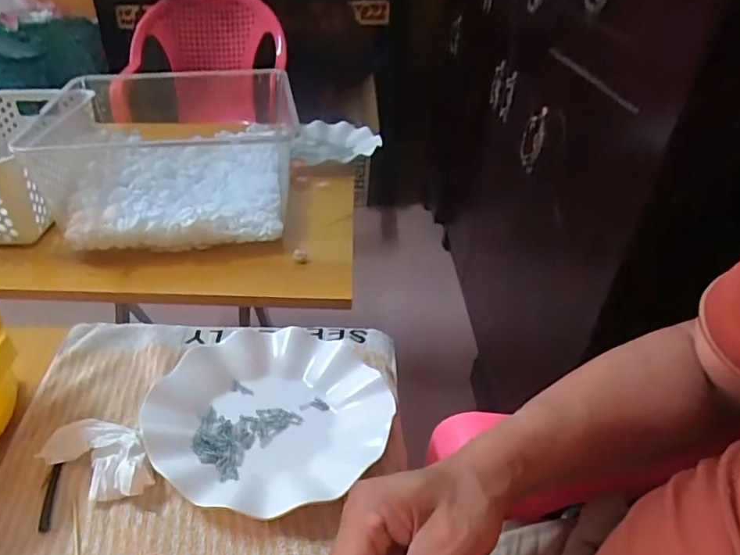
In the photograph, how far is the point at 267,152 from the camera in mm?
738

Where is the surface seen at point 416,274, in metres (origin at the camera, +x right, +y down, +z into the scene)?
(0.117, -0.002, 1.476)

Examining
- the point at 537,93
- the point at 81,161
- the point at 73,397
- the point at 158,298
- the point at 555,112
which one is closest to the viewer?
the point at 73,397

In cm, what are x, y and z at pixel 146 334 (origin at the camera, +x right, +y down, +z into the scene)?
(-21.8, 5.5, 48.2)

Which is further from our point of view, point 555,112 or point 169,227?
point 555,112

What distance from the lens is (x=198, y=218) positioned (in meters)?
0.60

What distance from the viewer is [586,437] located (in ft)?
1.17

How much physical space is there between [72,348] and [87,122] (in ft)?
1.38

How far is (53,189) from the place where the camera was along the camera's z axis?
1.939ft

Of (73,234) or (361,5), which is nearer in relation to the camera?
(73,234)

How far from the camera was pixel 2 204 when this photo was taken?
570mm

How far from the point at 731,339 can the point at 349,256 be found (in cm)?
40.1

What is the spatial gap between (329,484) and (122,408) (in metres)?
0.19

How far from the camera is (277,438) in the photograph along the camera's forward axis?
38.4cm

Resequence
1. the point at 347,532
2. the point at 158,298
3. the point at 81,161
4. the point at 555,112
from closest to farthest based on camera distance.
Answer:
the point at 347,532, the point at 158,298, the point at 81,161, the point at 555,112

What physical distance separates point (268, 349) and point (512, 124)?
828mm

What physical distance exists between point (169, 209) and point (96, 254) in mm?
101

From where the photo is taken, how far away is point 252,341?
1.495 ft

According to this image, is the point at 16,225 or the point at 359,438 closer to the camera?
the point at 359,438

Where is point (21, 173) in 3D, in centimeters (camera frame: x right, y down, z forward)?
(-41.1, -12.3, 58.4)

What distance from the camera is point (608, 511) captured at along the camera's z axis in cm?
39.5

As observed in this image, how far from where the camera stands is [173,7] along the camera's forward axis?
1.36 meters

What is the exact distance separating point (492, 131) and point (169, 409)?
901mm
